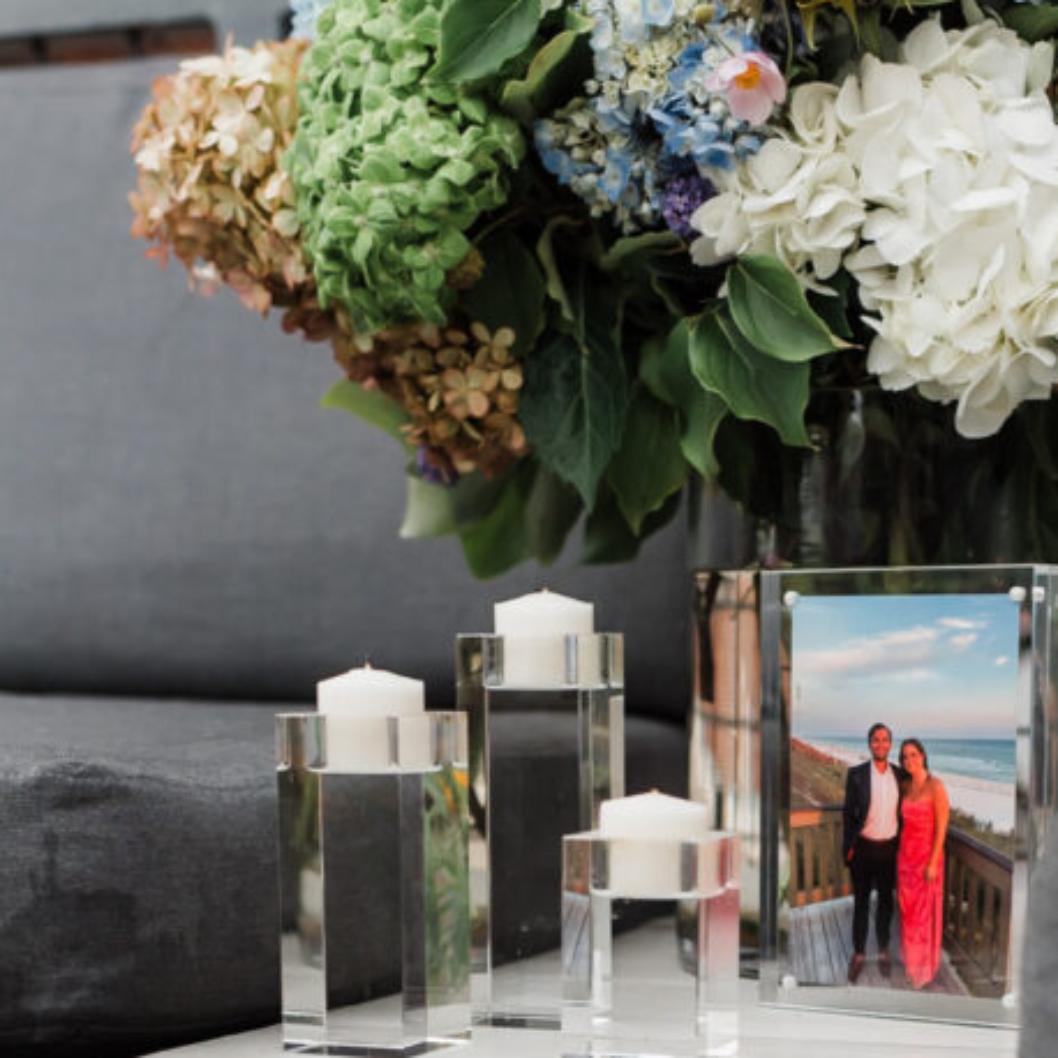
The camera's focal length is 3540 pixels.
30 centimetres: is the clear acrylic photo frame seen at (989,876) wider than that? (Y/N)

N

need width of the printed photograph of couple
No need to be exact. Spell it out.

Nine centimetres

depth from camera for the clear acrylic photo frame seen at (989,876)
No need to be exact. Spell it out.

One hundred thirty-seven centimetres

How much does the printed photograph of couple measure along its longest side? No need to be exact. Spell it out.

Fifteen centimetres

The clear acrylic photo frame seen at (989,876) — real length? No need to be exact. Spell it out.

Eighteen centimetres

